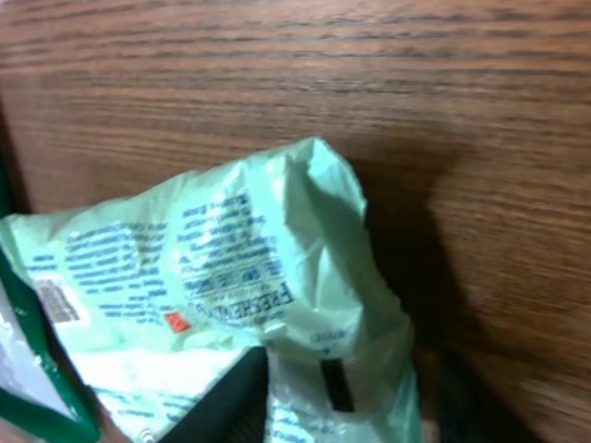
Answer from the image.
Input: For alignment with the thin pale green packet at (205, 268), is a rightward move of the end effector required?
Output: no
